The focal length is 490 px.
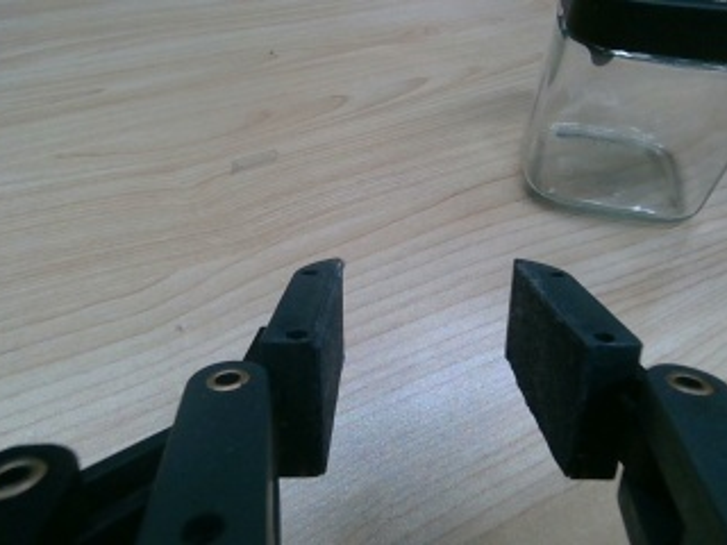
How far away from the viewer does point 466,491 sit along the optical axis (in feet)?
0.415

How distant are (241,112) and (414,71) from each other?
0.333 feet

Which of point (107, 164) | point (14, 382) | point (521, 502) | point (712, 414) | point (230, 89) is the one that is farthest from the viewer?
point (230, 89)

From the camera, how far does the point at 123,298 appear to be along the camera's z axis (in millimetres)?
169

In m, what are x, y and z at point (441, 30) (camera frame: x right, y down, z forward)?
(0.052, -0.159, 0.320)

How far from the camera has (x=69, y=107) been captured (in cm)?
25.0

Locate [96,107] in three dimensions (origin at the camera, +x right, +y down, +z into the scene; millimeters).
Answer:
(-134, -83, 251)

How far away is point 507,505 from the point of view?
124 mm

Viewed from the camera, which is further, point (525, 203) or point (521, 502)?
point (525, 203)

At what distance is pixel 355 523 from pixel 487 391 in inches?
2.08

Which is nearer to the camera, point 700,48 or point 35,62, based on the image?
point 700,48

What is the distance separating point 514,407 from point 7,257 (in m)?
0.182

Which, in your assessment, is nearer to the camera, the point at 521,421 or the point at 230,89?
the point at 521,421

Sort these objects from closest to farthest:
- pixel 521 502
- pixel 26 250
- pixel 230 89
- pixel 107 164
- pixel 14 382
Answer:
pixel 521 502, pixel 14 382, pixel 26 250, pixel 107 164, pixel 230 89

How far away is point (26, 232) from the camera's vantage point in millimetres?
190

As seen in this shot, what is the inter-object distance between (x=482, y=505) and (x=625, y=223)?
12.9 centimetres

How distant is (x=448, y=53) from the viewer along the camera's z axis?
0.977 ft

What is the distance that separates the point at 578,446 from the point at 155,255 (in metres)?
0.157

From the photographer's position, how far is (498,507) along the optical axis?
12.4cm

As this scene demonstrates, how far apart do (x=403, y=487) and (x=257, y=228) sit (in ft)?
0.361

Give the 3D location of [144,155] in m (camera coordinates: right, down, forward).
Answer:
(-0.098, -0.053, 0.224)

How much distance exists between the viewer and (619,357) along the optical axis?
0.229 feet

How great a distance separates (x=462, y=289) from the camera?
0.563 feet
